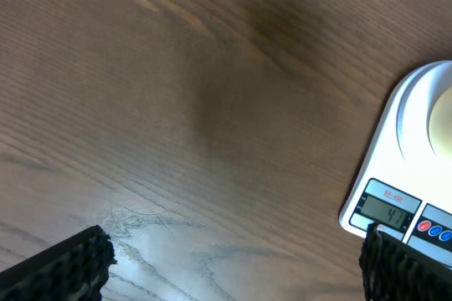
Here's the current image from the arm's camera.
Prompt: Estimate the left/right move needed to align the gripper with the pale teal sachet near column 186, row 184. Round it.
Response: no pale teal sachet visible

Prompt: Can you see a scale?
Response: yes

